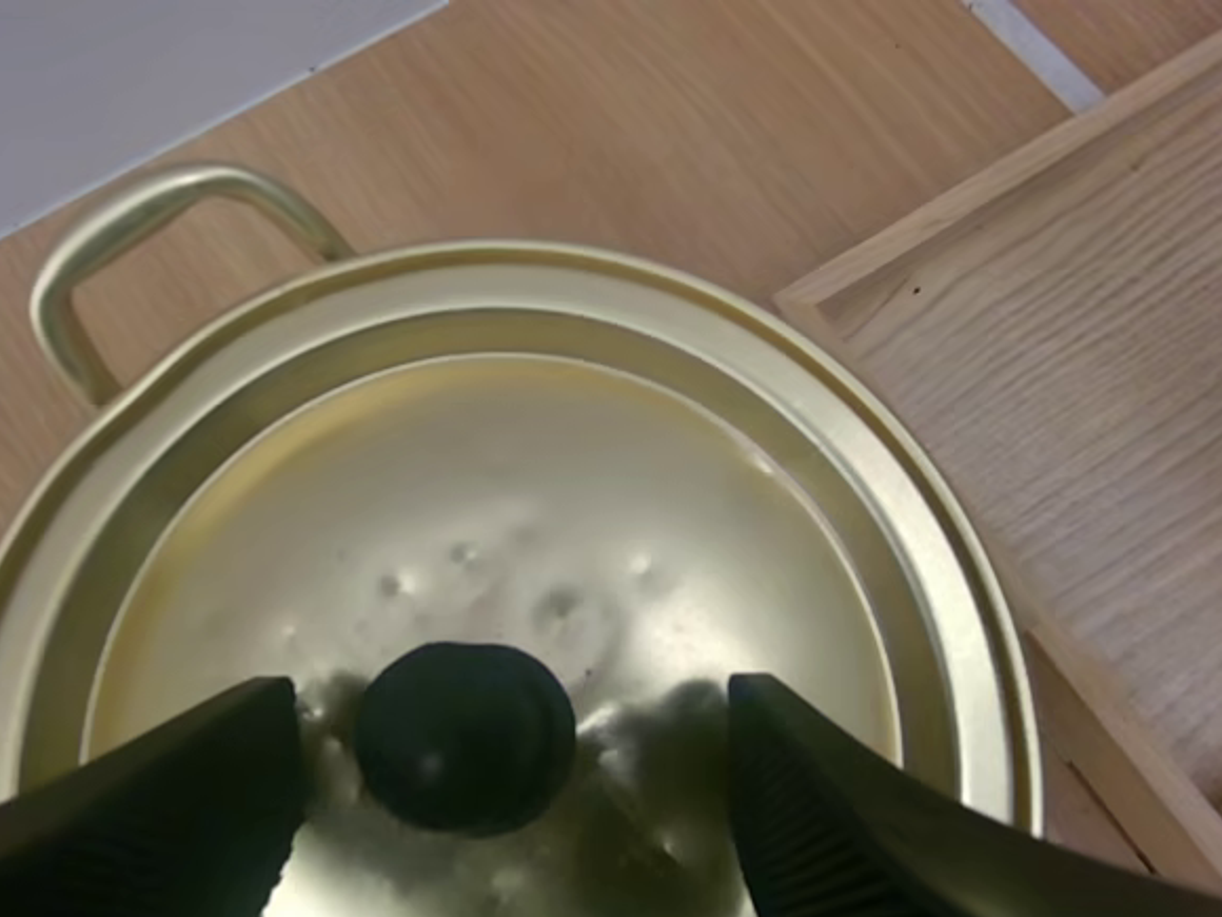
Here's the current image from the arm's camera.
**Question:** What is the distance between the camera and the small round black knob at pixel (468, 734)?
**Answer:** About 10.1 centimeters.

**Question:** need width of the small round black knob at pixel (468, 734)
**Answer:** About 3.1 centimeters.

